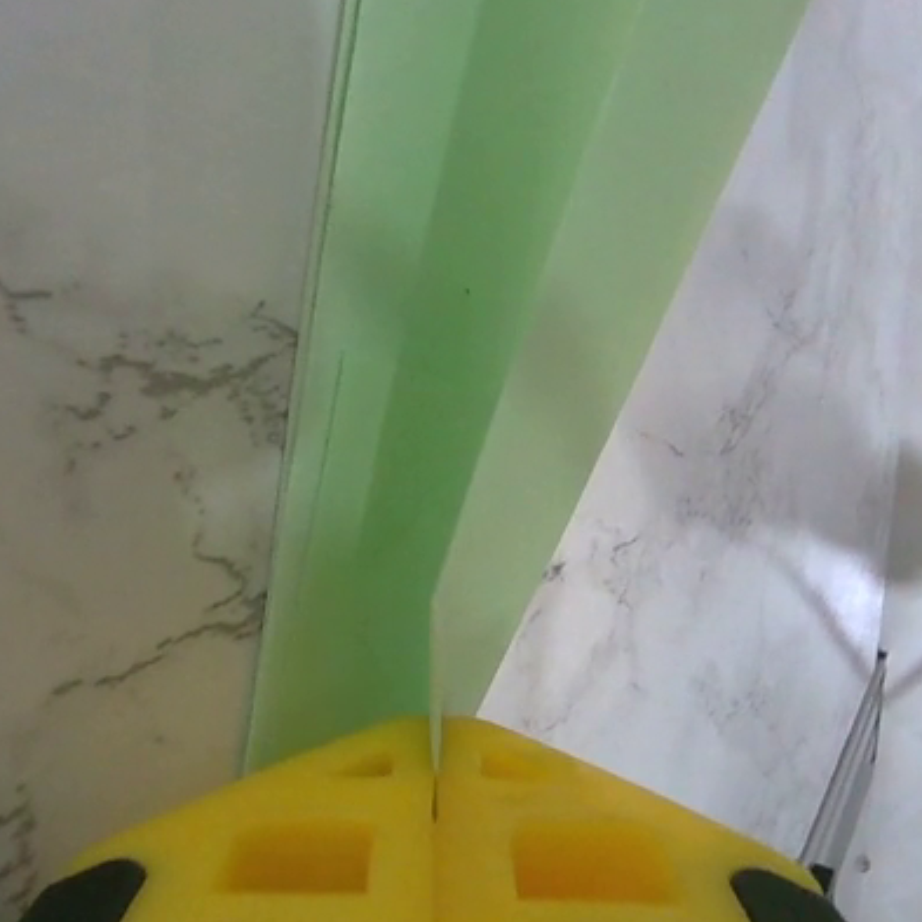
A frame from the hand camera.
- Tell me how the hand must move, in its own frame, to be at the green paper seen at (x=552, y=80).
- right 0.5 inches, up 2.4 inches, forward 2.0 inches
